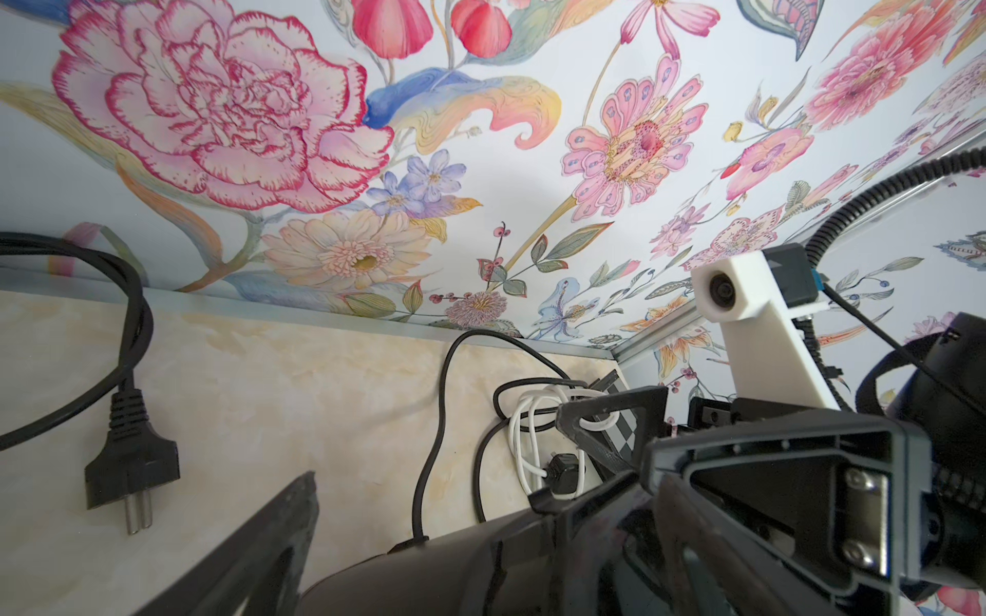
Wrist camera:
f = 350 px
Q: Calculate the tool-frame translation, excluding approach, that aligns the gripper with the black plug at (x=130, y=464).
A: Move the gripper 19.3 centimeters to the left and 7.0 centimeters down.
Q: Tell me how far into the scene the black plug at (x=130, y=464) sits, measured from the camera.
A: 18.5 centimeters from the camera.
